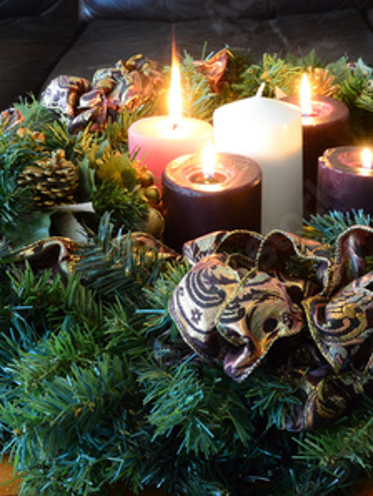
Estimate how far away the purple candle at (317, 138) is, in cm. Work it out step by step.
Edge pixels: (303, 74), (308, 217)
Actual size ≈ 15.6 cm
Apparent size = √((308 − 303)² + (217 − 74)²) = 143 px
Focal length ≈ 780 px
Distance from the camera = focal length × actual size ÷ apparent size = 780 × 15.6 ÷ 143 = 85.1 cm
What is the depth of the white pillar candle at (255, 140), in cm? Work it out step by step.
Edge pixels: (262, 84), (262, 233)
Actual size ≈ 14.4 cm
Apparent size = 233 − 84 = 149 px
Distance from the camera = focal length × actual size ÷ apparent size = 780 × 14.4 ÷ 149 = 75.4 cm
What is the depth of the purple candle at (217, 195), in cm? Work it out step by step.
Edge pixels: (162, 201), (261, 201)
Actual size ≈ 8.5 cm
Apparent size = 261 − 162 = 99 px
Distance from the camera = focal length × actual size ÷ apparent size = 780 × 8.5 ÷ 99 = 67.0 cm
